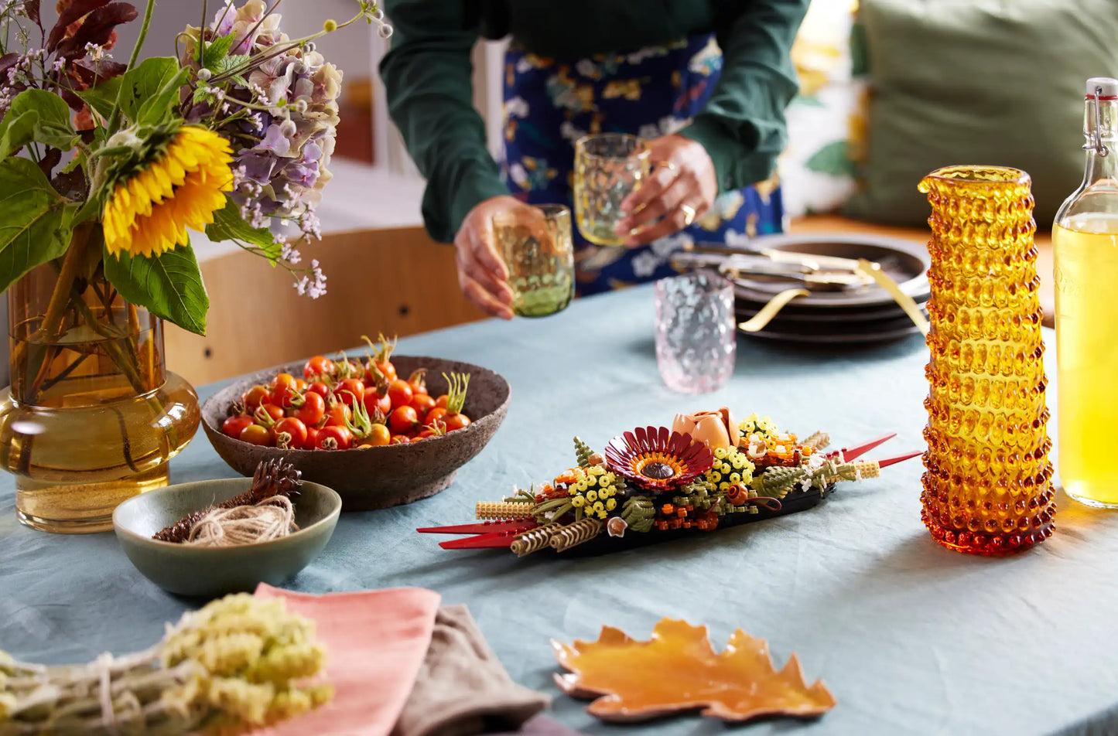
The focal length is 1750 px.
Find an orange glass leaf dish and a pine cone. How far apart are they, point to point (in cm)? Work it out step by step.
Orange glass leaf dish: at (685, 677), depth ≈ 103.1 cm
Pine cone: at (258, 492), depth ≈ 119.0 cm
Gap in the image plane ≈ 29.7 cm
Depth gap = 119.0 - 103.1 = 15.9 cm
Straight-line distance = sqrt(gap in the image plane^2 + depth gap^2) = sqrt(29.7^2 + 15.9^2) = 33.7 cm
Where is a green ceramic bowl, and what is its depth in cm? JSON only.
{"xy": [220, 560], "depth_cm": 110.8}
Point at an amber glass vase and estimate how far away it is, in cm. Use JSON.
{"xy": [984, 368], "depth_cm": 116.0}
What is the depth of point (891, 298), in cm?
163.3
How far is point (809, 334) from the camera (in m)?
1.629
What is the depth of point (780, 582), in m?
1.155
